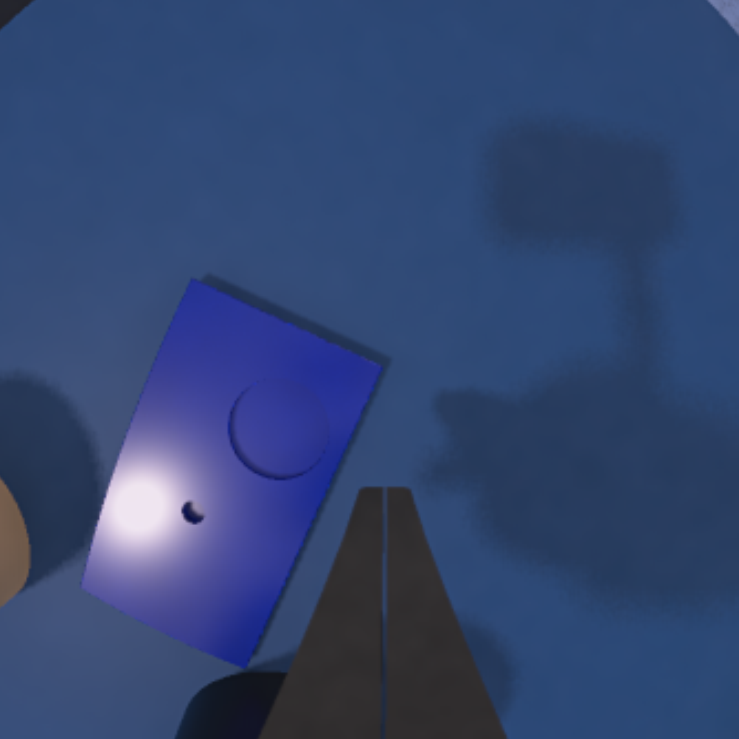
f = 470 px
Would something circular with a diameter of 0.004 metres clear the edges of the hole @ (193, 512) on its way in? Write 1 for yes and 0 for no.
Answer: 1
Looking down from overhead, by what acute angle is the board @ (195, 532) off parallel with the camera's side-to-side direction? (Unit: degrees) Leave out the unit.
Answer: 65
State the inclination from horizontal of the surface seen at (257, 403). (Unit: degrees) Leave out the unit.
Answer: 1
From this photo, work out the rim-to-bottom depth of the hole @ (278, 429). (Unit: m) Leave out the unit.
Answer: 0.003
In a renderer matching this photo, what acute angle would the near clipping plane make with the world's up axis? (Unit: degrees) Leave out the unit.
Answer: 86
